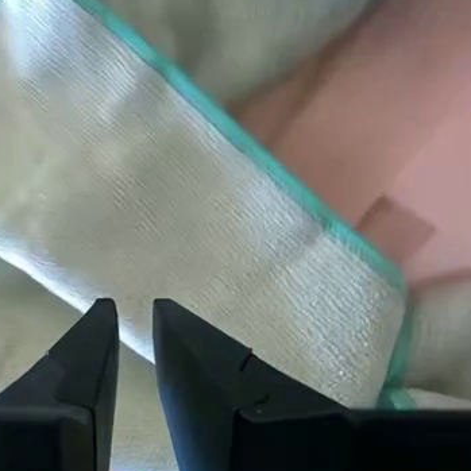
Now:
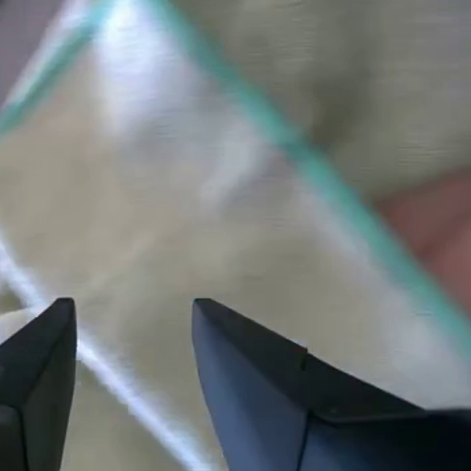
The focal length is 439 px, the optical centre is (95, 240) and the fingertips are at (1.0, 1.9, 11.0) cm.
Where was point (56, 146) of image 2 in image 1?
out of view
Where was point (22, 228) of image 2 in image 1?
out of view
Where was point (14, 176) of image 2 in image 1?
out of view
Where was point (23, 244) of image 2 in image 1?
out of view
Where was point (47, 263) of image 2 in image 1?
out of view
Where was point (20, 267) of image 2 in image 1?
out of view
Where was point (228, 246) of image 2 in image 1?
[123, 150]
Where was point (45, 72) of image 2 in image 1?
out of view
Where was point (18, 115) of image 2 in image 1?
out of view
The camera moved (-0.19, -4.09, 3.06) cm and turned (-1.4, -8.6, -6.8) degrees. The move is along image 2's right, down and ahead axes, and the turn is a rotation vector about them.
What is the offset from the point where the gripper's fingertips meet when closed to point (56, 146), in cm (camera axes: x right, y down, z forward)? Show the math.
Match in image 1: out of view, so can't triangulate
Depth ≈ 18.1 cm
Right of the camera = (x - centre x) * depth / focal length = (56 - 95) * 18.1 / 439 = -1.6 cm
Down from the camera = (y - centre y) * depth / focal length = (146 - 240) * 18.1 / 439 = -3.9 cm
From the fingertips = (right, down, depth) - fingertips = (-1.6, -3.9, 18.1) - (1.0, 1.9, 11.0) = (-2.6, -5.8, 7.1) cm
If I closed now, would that point be between the fingertips? no
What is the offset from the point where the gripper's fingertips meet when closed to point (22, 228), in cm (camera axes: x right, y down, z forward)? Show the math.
Match in image 1: out of view, so can't triangulate
Depth ≈ 18.1 cm
Right of the camera = (x - centre x) * depth / focal length = (22 - 95) * 18.1 / 439 = -3.0 cm
Down from the camera = (y - centre y) * depth / focal length = (228 - 240) * 18.1 / 439 = -0.5 cm
From the fingertips = (right, down, depth) - fingertips = (-3.0, -0.5, 18.1) - (1.0, 1.9, 11.0) = (-4.0, -2.4, 7.1) cm
If I closed now, would that point be between the fingertips? no
